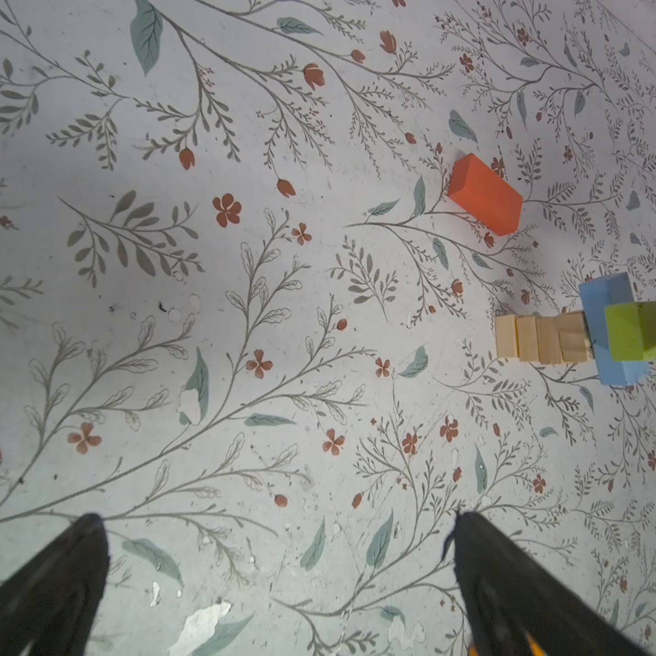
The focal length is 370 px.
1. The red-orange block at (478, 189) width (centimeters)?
3.5 cm
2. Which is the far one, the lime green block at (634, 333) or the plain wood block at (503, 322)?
the plain wood block
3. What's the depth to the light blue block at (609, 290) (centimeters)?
21.8 cm
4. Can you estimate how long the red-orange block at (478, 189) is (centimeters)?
6.5 cm
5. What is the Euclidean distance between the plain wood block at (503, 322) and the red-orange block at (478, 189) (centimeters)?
9.3 cm
